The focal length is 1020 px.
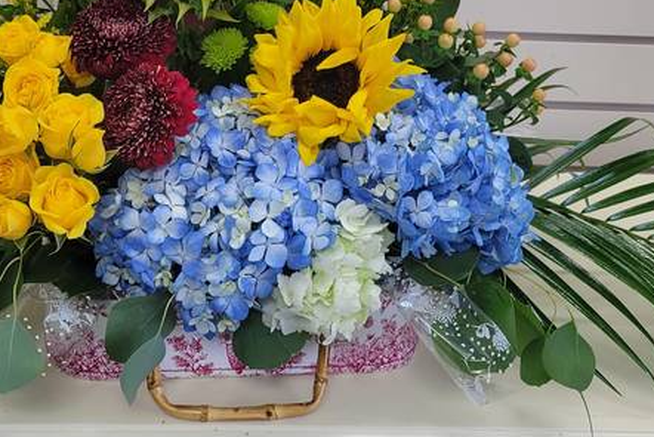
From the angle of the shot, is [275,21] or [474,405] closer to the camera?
[275,21]

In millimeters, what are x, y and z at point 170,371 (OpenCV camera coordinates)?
(-131, 126, 854)

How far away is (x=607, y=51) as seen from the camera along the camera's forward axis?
132 cm

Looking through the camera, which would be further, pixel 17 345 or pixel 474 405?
pixel 474 405

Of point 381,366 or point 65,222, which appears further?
point 381,366

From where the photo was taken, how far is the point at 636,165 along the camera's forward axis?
1.01 m

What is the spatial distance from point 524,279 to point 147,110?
19.9 inches

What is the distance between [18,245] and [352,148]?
0.83ft

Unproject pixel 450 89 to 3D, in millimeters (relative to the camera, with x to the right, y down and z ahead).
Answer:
(102, -107, 848)

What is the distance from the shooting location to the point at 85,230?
2.46 ft

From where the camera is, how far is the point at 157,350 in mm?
731

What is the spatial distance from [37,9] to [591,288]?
58 centimetres

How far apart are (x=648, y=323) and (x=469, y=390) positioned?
232 millimetres

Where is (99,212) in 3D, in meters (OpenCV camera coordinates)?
(-0.16, 0.00, 0.72)

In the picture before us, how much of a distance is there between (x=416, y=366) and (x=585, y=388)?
0.51 ft

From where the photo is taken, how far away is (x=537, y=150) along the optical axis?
0.99 m

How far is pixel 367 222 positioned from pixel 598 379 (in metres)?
0.31

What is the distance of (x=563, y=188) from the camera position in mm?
966

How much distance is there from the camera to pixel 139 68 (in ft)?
2.25

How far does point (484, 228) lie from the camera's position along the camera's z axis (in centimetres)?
77

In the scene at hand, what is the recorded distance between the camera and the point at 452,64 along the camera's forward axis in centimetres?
85
